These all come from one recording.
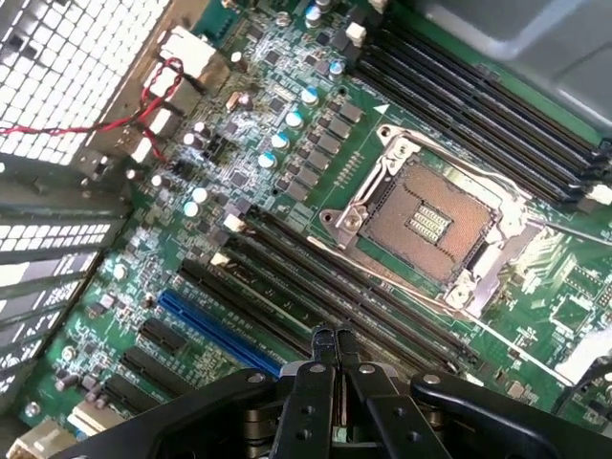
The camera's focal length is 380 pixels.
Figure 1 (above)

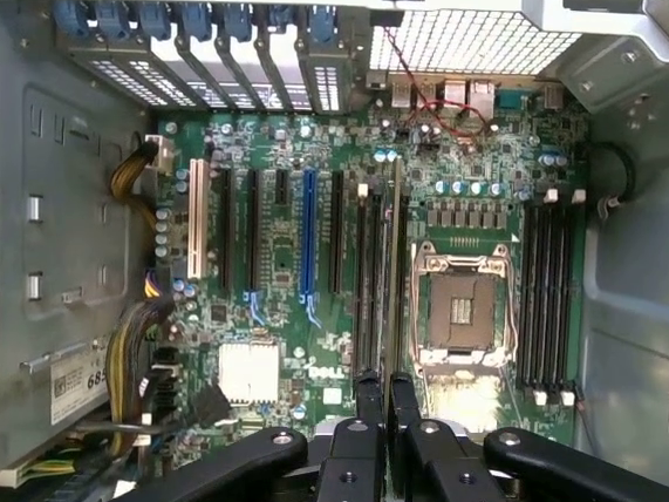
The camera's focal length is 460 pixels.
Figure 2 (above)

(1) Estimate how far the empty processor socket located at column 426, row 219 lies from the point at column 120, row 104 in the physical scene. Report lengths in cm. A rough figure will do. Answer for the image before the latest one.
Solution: 17 cm
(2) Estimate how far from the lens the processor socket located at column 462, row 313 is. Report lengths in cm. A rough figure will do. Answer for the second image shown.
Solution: 34 cm
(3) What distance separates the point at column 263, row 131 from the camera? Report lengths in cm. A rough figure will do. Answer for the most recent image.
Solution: 35 cm
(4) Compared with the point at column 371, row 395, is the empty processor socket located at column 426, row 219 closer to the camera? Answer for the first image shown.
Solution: no
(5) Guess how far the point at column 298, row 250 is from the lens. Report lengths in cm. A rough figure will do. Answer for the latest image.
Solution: 35 cm
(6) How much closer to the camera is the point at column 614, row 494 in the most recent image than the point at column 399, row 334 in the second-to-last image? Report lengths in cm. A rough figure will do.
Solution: 13 cm
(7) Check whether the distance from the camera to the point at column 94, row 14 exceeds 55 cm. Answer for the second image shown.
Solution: no
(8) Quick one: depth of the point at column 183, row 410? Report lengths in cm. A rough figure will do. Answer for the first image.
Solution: 9 cm
